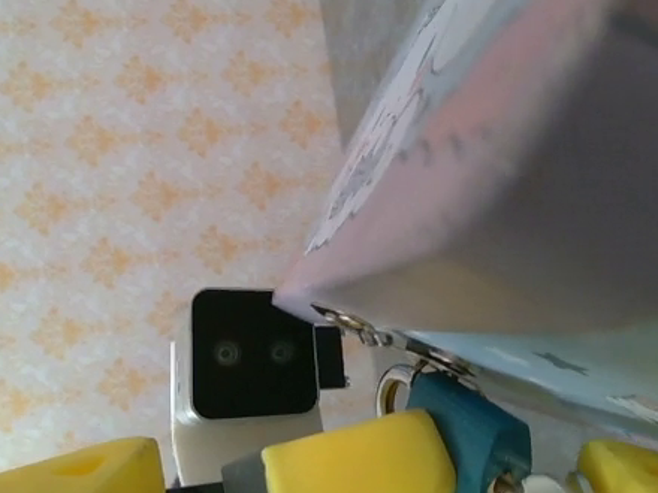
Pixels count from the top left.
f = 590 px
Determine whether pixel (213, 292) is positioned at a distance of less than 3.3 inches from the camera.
No

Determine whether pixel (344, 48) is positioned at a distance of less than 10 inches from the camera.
No

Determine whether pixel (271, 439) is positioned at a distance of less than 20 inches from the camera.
Yes

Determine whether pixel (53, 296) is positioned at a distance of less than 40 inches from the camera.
Yes

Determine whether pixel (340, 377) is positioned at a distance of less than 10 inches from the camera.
Yes

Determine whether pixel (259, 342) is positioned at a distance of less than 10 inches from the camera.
Yes

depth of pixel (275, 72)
29.0 inches

